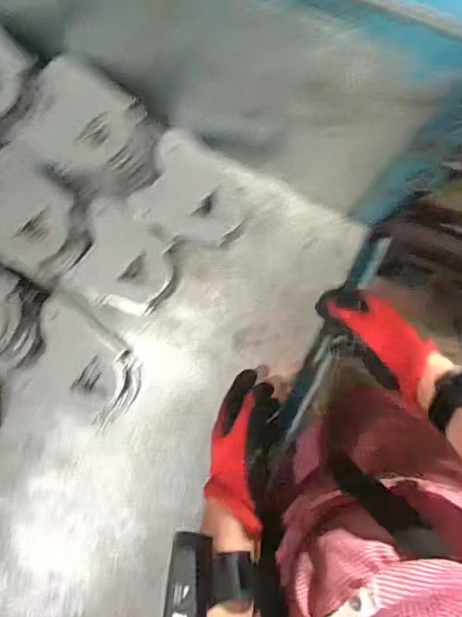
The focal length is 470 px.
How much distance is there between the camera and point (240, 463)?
463 millimetres

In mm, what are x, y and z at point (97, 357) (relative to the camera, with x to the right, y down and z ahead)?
(-185, 66, 647)

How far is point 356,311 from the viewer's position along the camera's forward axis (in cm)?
49.9

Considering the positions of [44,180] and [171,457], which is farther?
[171,457]

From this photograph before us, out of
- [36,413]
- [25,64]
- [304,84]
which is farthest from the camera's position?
[36,413]

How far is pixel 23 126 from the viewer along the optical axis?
0.600m

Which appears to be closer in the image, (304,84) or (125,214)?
(304,84)

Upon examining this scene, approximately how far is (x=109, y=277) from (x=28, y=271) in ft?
0.352

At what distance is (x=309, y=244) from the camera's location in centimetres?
67.9

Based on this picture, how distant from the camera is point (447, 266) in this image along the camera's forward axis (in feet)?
4.382

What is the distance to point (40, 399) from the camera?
0.651 meters

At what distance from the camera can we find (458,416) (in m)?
0.413

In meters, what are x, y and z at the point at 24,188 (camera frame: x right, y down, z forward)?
(-0.279, -0.162, 0.610)

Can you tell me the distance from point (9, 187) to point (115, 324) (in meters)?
0.233

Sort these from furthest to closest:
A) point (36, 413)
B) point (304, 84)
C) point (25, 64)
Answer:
point (36, 413)
point (25, 64)
point (304, 84)

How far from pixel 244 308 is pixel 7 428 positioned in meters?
0.371

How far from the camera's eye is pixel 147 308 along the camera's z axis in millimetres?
658

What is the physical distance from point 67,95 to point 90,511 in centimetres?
56.9

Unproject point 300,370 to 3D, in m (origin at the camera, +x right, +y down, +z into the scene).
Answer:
(0.096, 0.085, 0.681)

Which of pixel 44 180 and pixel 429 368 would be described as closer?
pixel 429 368

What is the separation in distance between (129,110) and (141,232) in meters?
0.163

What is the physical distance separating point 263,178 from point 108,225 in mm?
227

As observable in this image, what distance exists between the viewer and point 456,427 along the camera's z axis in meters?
0.414
